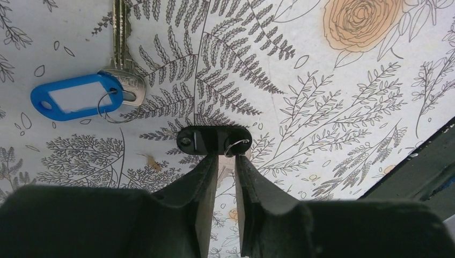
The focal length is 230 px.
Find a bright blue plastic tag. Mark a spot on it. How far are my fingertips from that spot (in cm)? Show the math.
Where the fingertips would meet: at (225, 160), depth ≈ 14.9 cm
Bright blue plastic tag: at (65, 99), depth ≈ 12.3 cm
Forward = object depth - fingertip depth = 12.3 - 14.9 = -2.6 cm
Right of the fingertips ≈ -8.5 cm
Down from the fingertips ≈ -3.6 cm
Straight-line distance = sqrt(forward^2 + right^2 + down^2) = sqrt((-2.6)^2 + (-8.5)^2 + (-3.6)^2) = 9.6 cm
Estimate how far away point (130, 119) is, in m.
0.132
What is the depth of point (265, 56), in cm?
12.2
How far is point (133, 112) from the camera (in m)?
0.134
